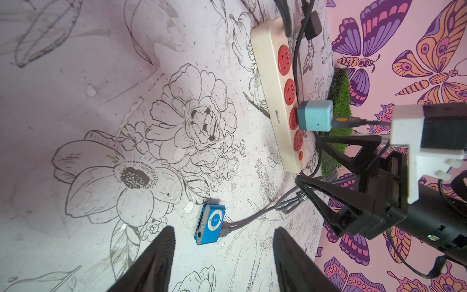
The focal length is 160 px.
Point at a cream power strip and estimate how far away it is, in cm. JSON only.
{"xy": [270, 41], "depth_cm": 19.9}
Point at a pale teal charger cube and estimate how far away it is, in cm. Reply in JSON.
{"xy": [315, 114], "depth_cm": 24.4}
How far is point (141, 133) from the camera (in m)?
0.133
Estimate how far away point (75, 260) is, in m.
0.112
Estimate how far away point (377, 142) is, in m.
0.232
